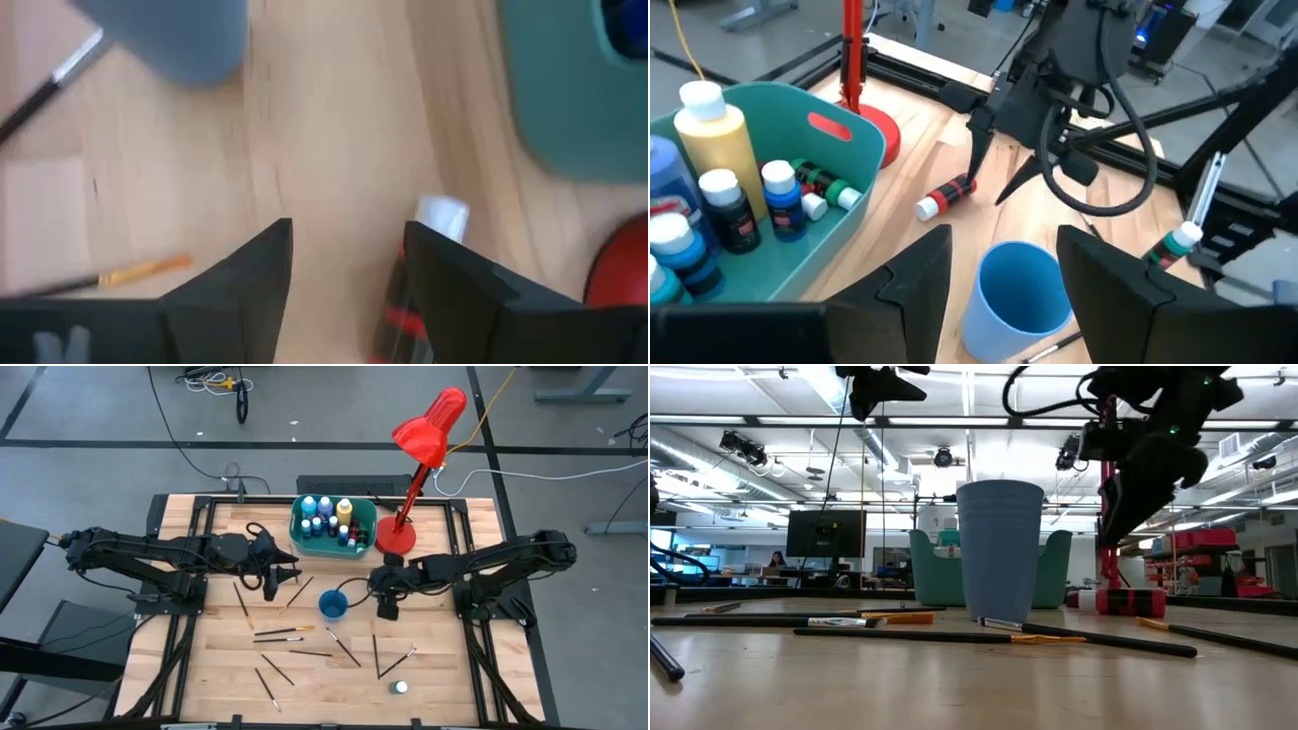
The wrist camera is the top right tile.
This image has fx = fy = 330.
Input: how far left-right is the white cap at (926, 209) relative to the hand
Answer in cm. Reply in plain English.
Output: Measured left/right from the fingertips, the white cap at (926, 209) sits 7.6 centimetres to the left.
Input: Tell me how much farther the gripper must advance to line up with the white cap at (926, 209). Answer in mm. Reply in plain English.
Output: Along where the gripper points, the separation between its tips and the white cap at (926, 209) is 295 millimetres.
